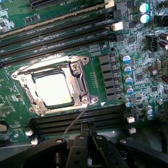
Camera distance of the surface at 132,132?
From where the picture was taken, the surface at 132,132 is about 18.8 centimetres away.
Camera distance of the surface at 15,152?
From where the picture was taken, the surface at 15,152 is about 22.0 centimetres away.
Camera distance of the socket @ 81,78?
From where the picture was taken, the socket @ 81,78 is about 16.7 centimetres away.
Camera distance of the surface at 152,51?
From where the picture was taken, the surface at 152,51 is about 14.3 centimetres away.
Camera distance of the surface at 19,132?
From where the picture was taken, the surface at 19,132 is about 22.8 centimetres away.
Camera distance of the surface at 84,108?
From where the picture was taken, the surface at 84,108 is about 19.6 centimetres away.
